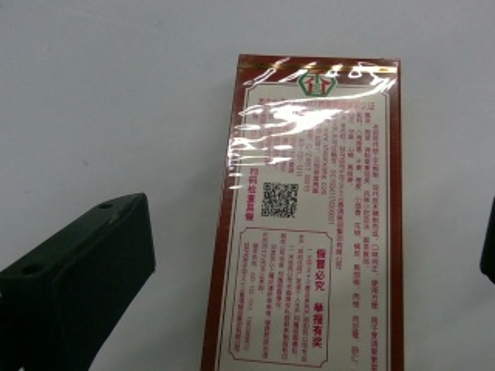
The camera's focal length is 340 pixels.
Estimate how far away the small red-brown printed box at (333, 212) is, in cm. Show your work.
Real span ≈ 5.8 cm
Edges: (220, 212), (401, 212)
Span in pixels = 401 − 220 = 181 px
Distance from the camera = focal length × real span ÷ span in pixels = 340 × 5.8 ÷ 181 = 10.9 cm
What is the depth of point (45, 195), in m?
0.14
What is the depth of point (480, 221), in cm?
12.9
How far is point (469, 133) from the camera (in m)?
0.14
